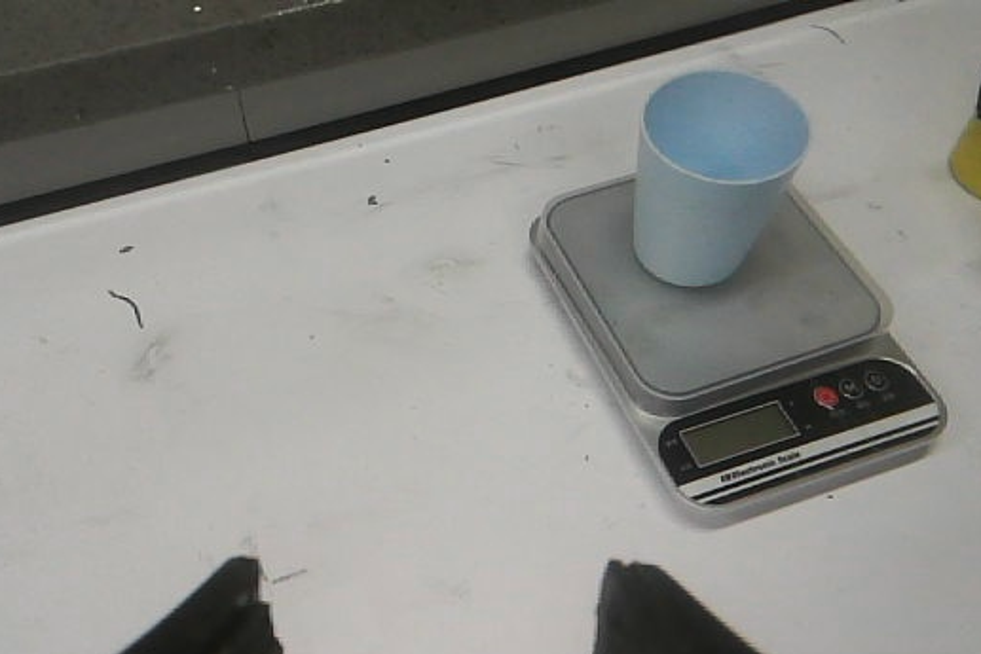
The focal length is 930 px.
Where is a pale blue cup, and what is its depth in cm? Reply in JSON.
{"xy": [723, 137], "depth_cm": 45.9}
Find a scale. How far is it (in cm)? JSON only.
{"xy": [767, 389], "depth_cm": 45.8}
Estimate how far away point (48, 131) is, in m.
0.52
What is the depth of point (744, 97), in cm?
44.3
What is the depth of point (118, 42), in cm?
49.3
